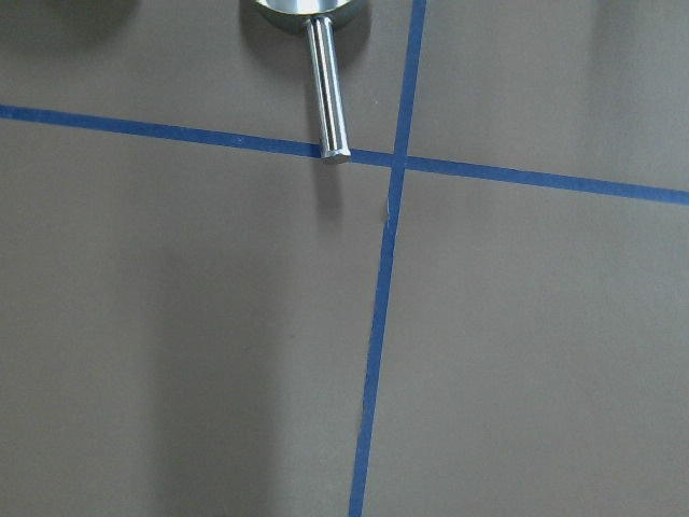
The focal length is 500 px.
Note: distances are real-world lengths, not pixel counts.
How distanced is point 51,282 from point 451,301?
0.293 metres

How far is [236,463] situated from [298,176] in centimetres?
21.6

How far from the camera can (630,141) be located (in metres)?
0.373

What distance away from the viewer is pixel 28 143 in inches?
14.27

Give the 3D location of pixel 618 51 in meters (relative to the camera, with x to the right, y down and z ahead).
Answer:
(0.205, -0.155, 0.374)

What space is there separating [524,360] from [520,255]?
0.078m

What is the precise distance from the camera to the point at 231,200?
0.366 m

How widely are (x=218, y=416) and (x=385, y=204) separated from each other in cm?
19.9

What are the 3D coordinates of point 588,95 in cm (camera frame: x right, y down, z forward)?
(18.2, -12.1, 37.3)

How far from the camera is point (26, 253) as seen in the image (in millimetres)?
362

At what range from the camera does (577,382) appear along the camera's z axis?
370mm

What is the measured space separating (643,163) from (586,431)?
0.205 meters

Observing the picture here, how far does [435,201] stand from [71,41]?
0.959 ft

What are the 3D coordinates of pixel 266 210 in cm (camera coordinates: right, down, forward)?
(-5.8, -3.4, 36.6)

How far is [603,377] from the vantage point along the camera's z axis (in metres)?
0.371

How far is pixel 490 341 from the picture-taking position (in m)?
0.369

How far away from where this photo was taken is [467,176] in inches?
14.57

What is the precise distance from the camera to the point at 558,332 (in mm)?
371
